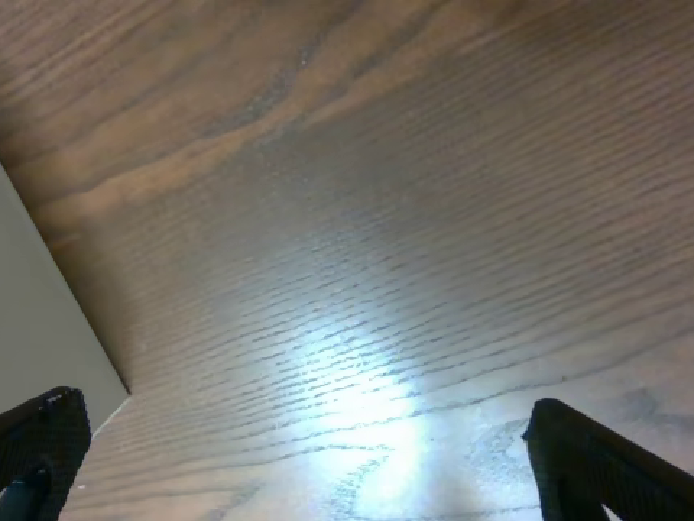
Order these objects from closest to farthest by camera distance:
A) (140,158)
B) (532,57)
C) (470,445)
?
(532,57) < (140,158) < (470,445)

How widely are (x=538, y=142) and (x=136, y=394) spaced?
0.850ft

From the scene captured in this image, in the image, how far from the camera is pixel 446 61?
8.30 inches

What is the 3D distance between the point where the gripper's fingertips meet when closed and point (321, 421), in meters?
0.181

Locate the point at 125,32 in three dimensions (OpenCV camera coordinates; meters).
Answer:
(-0.109, -0.112, 0.219)

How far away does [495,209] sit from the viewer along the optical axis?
0.741 ft

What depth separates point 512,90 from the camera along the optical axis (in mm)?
212

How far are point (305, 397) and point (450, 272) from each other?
10.6 centimetres

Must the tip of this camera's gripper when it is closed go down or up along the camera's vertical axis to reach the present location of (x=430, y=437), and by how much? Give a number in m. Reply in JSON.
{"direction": "down", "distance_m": 0.063}

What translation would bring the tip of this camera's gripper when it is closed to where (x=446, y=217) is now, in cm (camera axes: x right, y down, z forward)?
(5.6, -5.5, 13.5)

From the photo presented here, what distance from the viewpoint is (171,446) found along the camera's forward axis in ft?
0.930

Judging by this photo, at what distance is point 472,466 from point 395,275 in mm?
117

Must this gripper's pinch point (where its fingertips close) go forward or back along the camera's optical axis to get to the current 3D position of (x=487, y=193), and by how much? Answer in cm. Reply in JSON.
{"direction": "forward", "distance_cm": 13.0}

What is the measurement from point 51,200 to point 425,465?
256 millimetres

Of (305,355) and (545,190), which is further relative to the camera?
(305,355)

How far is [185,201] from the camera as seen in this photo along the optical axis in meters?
0.240

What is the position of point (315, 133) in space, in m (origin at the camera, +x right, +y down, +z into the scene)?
(-0.015, -0.061, 0.224)

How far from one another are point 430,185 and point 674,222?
0.107 m

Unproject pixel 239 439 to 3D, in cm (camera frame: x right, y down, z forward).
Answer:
(-6.5, 10.7, 27.6)

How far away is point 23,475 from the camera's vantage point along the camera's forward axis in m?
0.072

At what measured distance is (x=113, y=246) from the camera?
251mm

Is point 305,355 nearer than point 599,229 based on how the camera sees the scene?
No

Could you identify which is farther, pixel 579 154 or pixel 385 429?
pixel 385 429

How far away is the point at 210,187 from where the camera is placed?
0.236 meters

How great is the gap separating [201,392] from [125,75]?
17.9 centimetres

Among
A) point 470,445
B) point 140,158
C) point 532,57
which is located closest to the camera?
point 532,57

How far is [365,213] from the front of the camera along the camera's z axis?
0.232m
